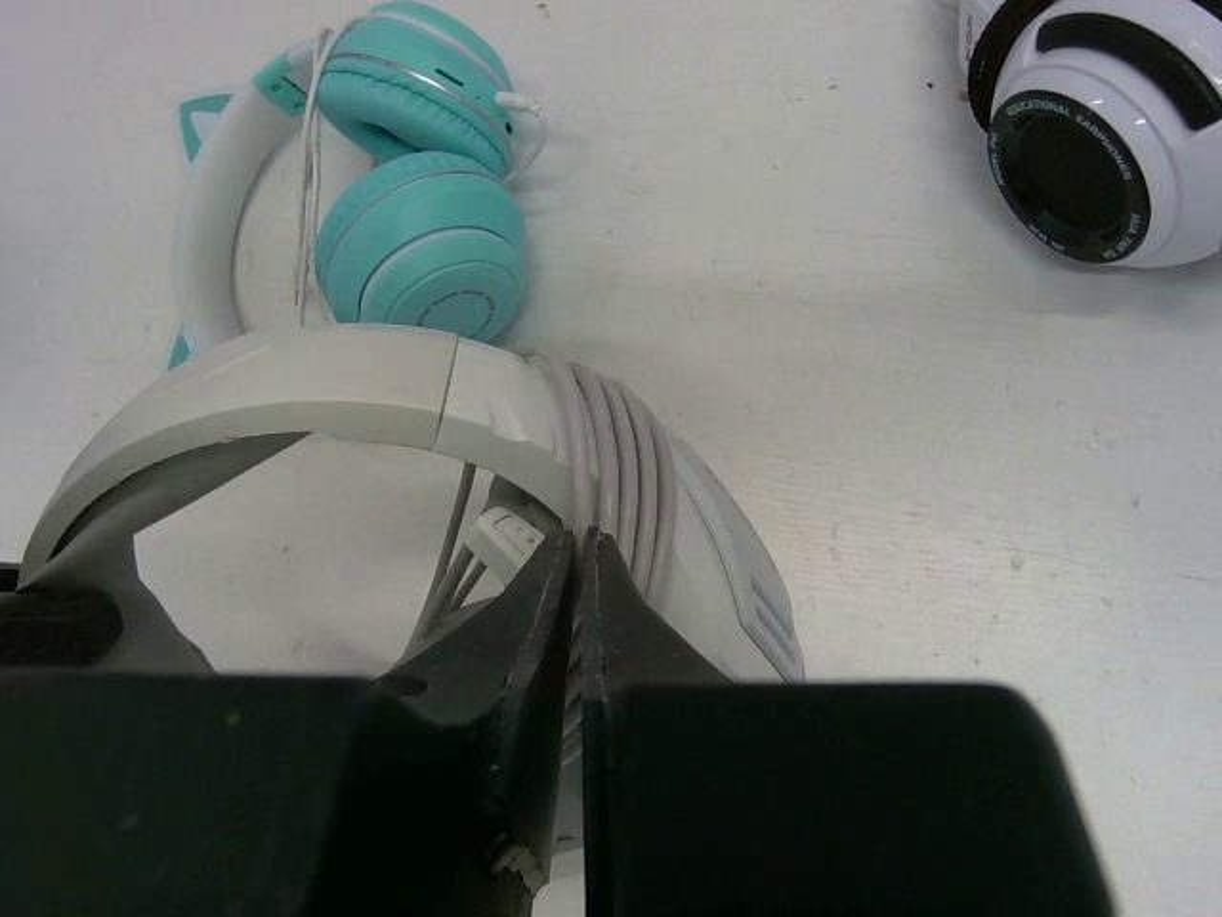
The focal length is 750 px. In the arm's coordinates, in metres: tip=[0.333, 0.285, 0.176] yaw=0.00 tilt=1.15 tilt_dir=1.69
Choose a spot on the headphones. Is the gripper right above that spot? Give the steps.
Headphones: pixel (1096, 94)
Going straight down, the gripper lands at: (690, 607)
Gap right in the picture: about 0.136 m
Gap up in the picture: about 0.144 m
Picture right, in the arm's axes = (cos(yaw), sin(yaw)) = (cos(0.00), sin(0.00)) = (1.000, 0.000)
Picture up, in the arm's axes = (-sin(yaw), cos(yaw)) = (0.000, 1.000)
Move = gap right * picture right + gap up * picture up = 0.136 * (1.000, 0.000) + 0.144 * (0.000, 1.000) = (0.136, 0.144) m
Goal = tip + move = (0.333, 0.285) + (0.136, 0.144) = (0.469, 0.429) m
Length of the move = sqrt(0.136^2 + 0.144^2) = 0.198 m
Lined up (within 0.02 m)? 0.198 >= 0.02, so no
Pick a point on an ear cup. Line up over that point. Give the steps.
Ear cup: pixel (401, 262)
Going straight down, the gripper lands at: (690, 607)
Gap right in the picture: about -0.093 m
Gap up in the picture: about 0.119 m
Picture right, in the arm's axes = (cos(yaw), sin(yaw)) = (cos(0.00), sin(0.00)) = (1.000, 0.000)
Picture up, in the arm's axes = (-sin(yaw), cos(yaw)) = (0.000, 1.000)
Move = gap right * picture right + gap up * picture up = -0.093 * (1.000, 0.000) + 0.119 * (0.000, 1.000) = (-0.093, 0.119) m
Goal = tip + move = (0.333, 0.285) + (-0.093, 0.119) = (0.240, 0.404) m
Length of the move = sqrt((-0.093)^2 + 0.119^2) = 0.151 m
Lined up already (within 0.02 m)? 0.151 >= 0.02, so no
